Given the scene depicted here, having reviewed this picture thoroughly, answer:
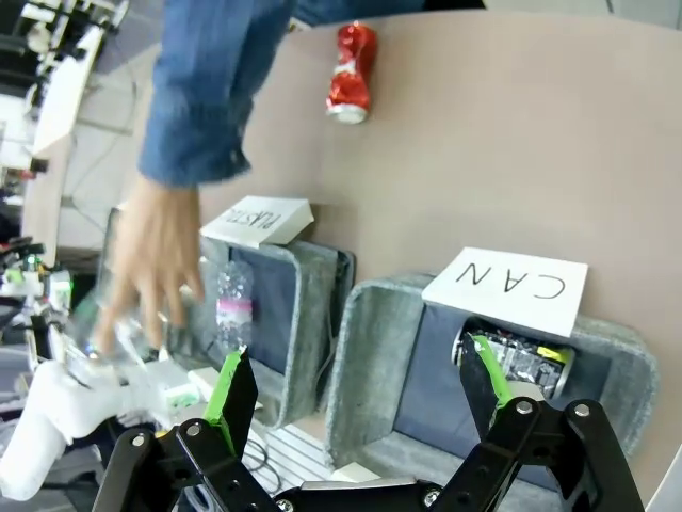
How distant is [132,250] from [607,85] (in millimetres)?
450

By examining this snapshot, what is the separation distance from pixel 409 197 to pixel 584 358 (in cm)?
24.5

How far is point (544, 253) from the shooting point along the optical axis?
1.015ft

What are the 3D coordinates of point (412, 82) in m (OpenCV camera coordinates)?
(0.093, -0.213, 0.412)

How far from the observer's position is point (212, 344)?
23.76 inches

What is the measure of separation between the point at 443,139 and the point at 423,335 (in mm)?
207

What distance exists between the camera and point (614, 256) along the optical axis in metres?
0.26

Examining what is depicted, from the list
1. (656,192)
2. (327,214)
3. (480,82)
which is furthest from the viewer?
(327,214)

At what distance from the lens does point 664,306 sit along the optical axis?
22.5cm

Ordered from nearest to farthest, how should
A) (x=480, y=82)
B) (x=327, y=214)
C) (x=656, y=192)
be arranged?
(x=656, y=192) → (x=480, y=82) → (x=327, y=214)

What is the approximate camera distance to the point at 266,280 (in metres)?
0.55

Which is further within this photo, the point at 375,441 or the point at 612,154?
the point at 375,441

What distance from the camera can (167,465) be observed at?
9.4cm

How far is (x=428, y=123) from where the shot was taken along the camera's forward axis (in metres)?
0.40

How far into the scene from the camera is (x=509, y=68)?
32.5 centimetres

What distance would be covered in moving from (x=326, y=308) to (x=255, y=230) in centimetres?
12.1

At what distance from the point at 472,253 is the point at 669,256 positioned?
18.6 centimetres

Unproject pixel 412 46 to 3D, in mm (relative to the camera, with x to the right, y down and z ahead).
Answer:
(96, -263, 410)

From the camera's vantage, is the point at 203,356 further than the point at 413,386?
Yes

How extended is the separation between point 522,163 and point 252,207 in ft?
1.08

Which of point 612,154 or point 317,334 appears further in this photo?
point 317,334

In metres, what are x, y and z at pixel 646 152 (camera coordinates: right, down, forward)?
(0.256, -0.093, 0.233)

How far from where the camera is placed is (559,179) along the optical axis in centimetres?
29.7
